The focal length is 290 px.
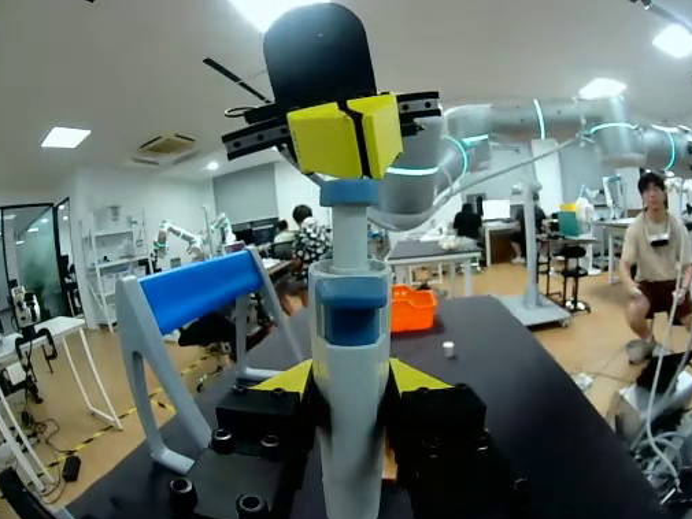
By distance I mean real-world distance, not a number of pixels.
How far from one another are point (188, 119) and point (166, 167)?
1.835m

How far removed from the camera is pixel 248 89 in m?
2.589

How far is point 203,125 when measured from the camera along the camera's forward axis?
3219mm

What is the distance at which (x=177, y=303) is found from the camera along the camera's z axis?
0.299 meters

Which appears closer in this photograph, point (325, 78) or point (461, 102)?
point (325, 78)

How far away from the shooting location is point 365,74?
0.155 m

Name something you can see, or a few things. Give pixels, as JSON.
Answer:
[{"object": "pipette", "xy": [348, 322]}]

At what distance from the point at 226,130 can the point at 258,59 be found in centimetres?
182.2

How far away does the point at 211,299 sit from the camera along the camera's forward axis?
36.0 centimetres

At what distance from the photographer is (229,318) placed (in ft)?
5.567

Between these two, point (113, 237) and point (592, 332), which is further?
point (113, 237)

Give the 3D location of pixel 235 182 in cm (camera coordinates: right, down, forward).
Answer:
(-236.9, -162.7, 574.6)

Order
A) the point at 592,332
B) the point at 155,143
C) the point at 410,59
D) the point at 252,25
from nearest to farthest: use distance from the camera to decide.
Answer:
1. the point at 252,25
2. the point at 592,332
3. the point at 410,59
4. the point at 155,143

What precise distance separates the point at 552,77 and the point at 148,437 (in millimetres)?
4339

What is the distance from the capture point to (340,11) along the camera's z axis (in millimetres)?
134

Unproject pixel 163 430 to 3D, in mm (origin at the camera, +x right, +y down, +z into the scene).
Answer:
(-309, 292, 359)

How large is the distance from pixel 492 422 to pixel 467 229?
14.934 ft

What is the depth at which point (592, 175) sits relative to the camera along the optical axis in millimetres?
4249
